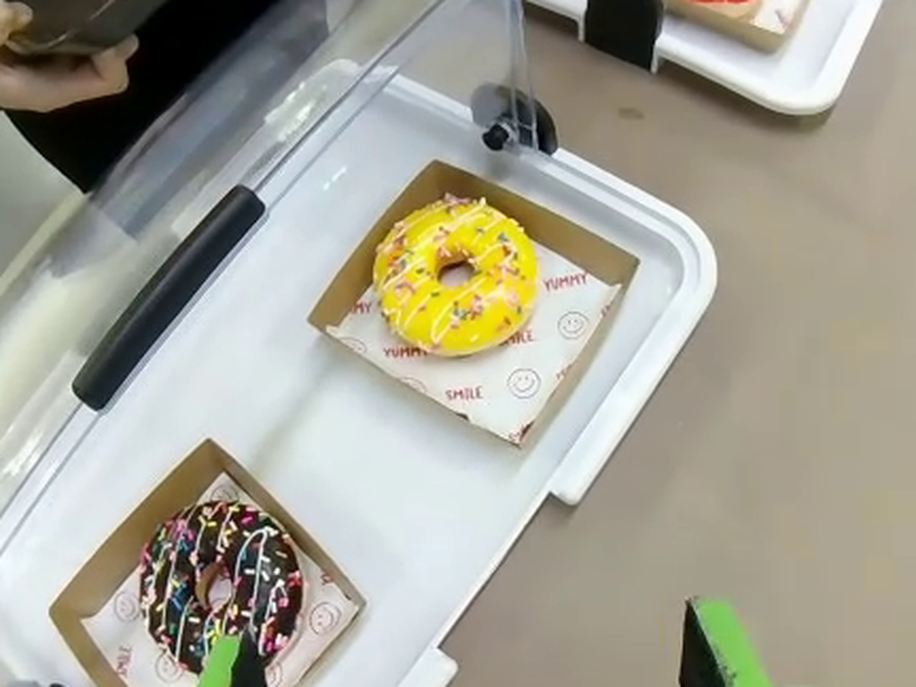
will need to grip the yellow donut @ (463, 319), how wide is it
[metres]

0.091

